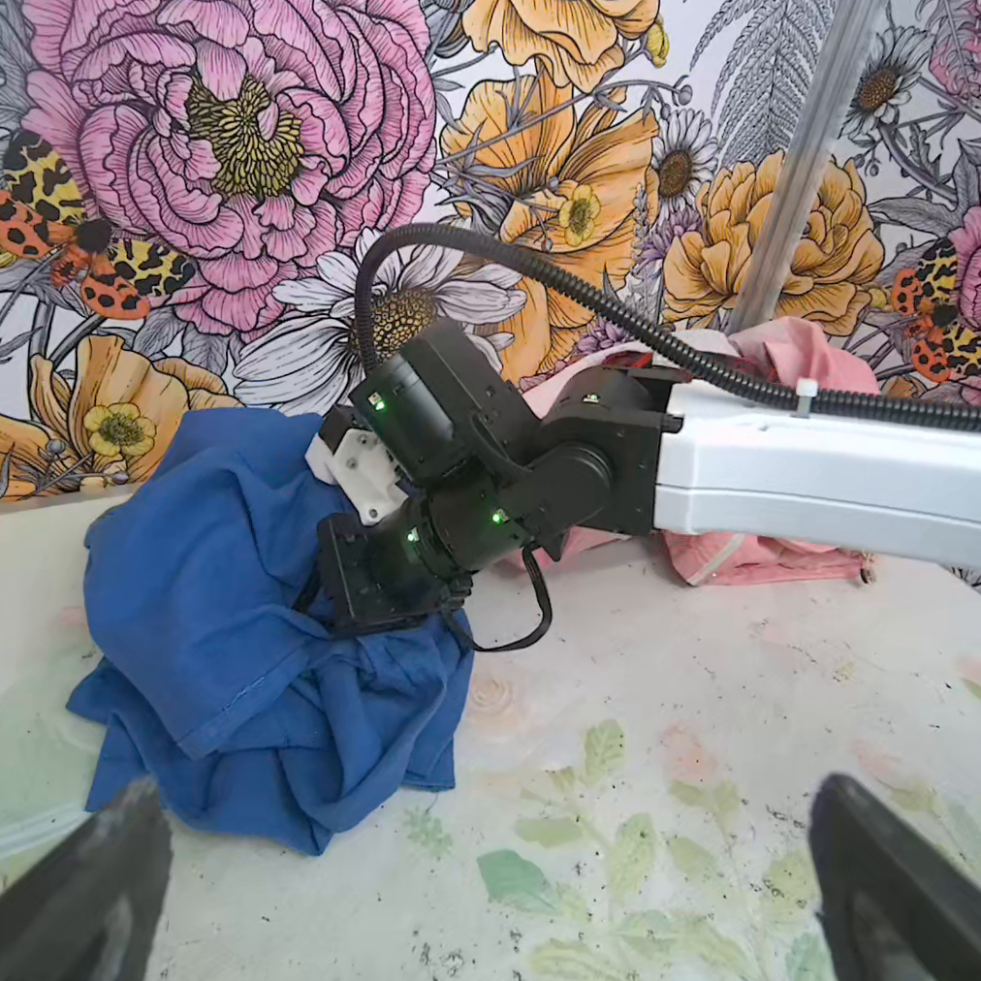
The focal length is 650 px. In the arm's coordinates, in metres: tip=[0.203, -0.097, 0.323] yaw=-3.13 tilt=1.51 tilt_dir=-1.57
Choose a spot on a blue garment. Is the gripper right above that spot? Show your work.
Blue garment: at (280, 724)
Where the gripper would land: below the image
Error right in the image: about -0.086 m
Error up in the image: about 0.203 m
Image right, in the arm's axes = (cos(yaw), sin(yaw)) = (cos(-3.13), sin(-3.13)) = (-1.000, -0.012)
Image up, in the arm's axes = (-sin(yaw), cos(yaw)) = (0.012, -1.000)
Move = error right * image right + error up * image up = -0.086 * (-1.000, -0.012) + 0.203 * (0.012, -1.000) = (0.088, -0.202) m
Goal = tip + move = (0.203, -0.097) + (0.088, -0.202) = (0.291, -0.299) m
Distance to move = sqrt(0.088^2 + (-0.202)^2) = 0.220 m
Lined up (within 0.02 m)? 0.220 >= 0.02, so no
